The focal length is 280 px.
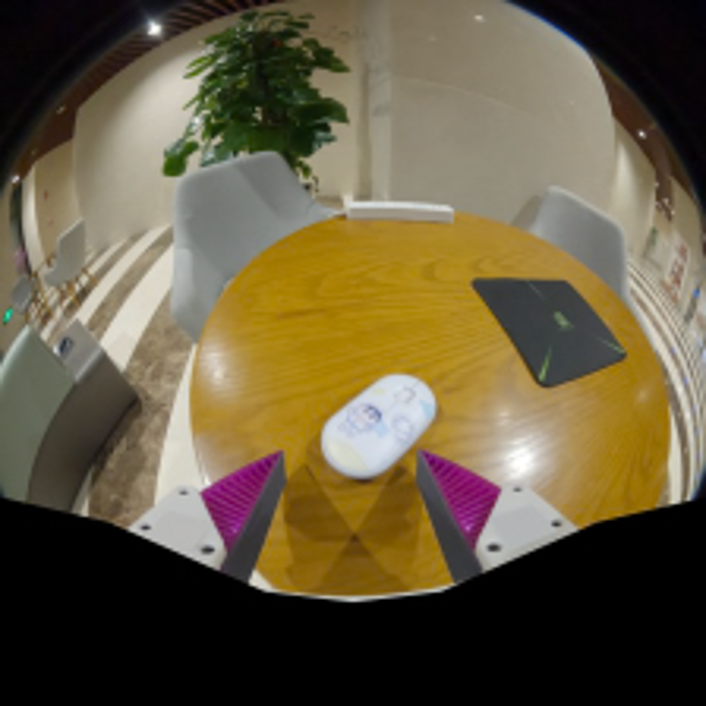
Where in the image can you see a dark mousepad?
(549, 326)

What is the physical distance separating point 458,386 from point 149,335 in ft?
6.139

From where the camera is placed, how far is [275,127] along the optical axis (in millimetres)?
1049

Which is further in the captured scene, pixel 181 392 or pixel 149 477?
pixel 181 392

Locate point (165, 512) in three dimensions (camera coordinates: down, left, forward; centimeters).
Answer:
(6.2, 7.3, 7.3)

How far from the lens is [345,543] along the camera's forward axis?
15.9cm

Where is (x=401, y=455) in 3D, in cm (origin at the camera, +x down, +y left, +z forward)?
(7.8, -3.6, 19.6)

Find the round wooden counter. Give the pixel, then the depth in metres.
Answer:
[348,316], 0.319 metres

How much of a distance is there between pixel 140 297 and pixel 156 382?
1106mm

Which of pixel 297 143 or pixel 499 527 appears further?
pixel 297 143

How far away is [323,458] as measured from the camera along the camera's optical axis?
0.206 meters

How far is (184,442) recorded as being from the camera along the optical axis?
0.973 m

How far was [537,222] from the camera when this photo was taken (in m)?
0.844

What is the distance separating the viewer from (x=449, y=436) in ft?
0.708

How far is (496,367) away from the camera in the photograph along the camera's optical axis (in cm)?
26.4

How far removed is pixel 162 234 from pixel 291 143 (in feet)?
9.265

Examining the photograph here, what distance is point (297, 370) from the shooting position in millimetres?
266

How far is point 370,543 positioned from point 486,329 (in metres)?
0.262

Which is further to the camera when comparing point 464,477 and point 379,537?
point 379,537
